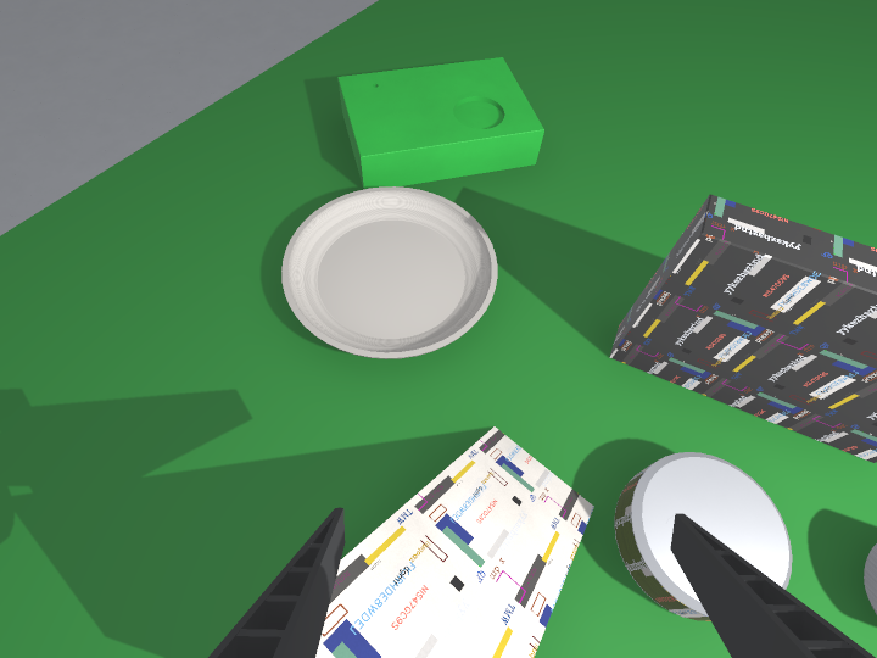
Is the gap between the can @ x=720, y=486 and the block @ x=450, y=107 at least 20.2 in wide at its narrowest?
no

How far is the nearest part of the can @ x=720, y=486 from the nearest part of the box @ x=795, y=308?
2.2 in

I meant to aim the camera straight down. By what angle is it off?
31 degrees

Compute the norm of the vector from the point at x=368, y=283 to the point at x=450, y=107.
7.1 in

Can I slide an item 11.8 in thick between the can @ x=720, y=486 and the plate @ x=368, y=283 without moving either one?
no

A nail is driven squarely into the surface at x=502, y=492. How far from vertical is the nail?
42 degrees

